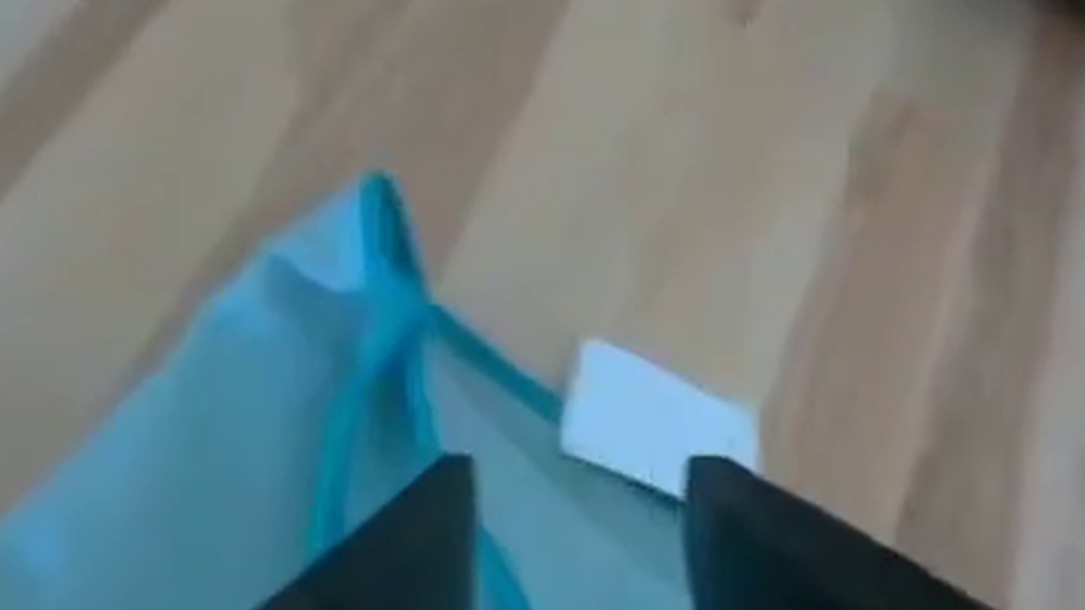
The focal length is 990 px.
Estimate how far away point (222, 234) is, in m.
0.222
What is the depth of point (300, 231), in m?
0.227
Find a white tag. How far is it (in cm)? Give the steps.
Pixel: (648, 421)
Endpoints: (569, 391), (757, 467)
Apparent span = √((757 − 569)² + (467 − 391)²) = 203 px
Physical span ≈ 5.0 cm
Distance from the camera = focal length × physical span ÷ apparent span = 990 × 5.0 ÷ 203 = 24.4 cm
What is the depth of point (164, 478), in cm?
20.0
